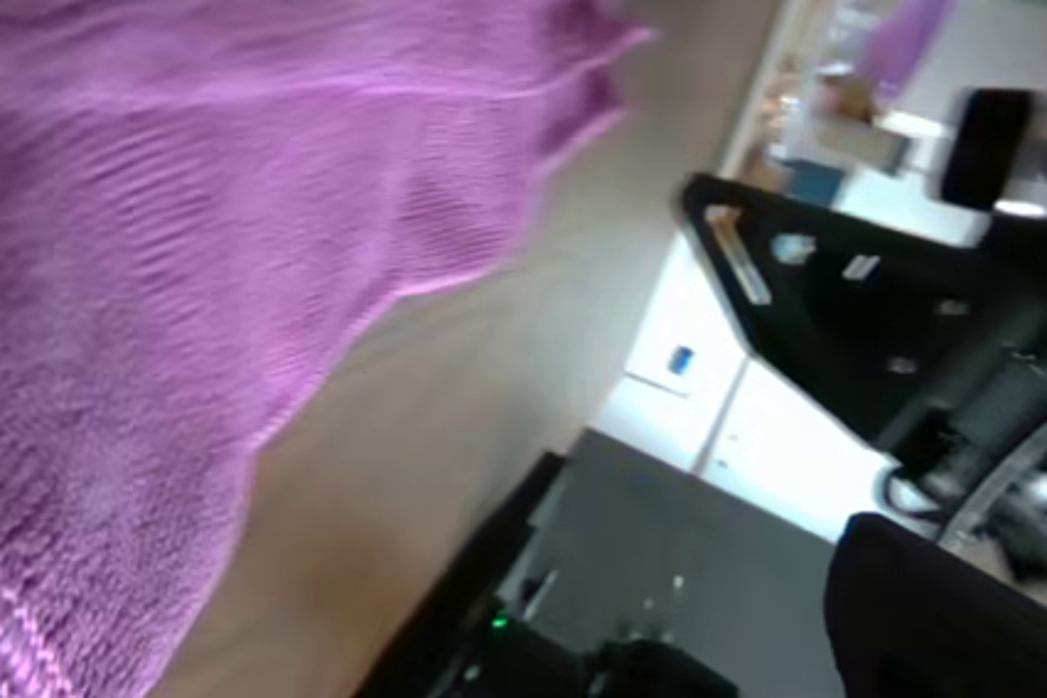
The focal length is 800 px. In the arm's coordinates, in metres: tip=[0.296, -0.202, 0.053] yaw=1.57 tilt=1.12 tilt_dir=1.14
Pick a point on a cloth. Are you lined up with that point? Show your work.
Cloth: pixel (133, 89)
Where the gripper would land, going straight down: (137, 384)
Error right in the image ≈ 0.020 m
Error up in the image ≈ 0.035 m
Image right, in the arm's axes = (cos(yaw), sin(yaw)) = (cos(1.57), sin(1.57)) = (0.001, 1.000)
Image up, in the arm's axes = (-sin(yaw), cos(yaw)) = (-1.000, 0.001)
Move = error right × image right + error up × image up = 0.020 × (0.001, 1.000) + 0.035 × (-1.000, 0.001) = (-0.035, 0.020) m
Goal = tip + move = (0.296, -0.202) + (-0.035, 0.020) = (0.261, -0.182) m
Length of the move = √((-0.035)² + 0.020²) = 0.040 m
Lined up (within 0.02 m)? 0.040 ≥ 0.02, so no
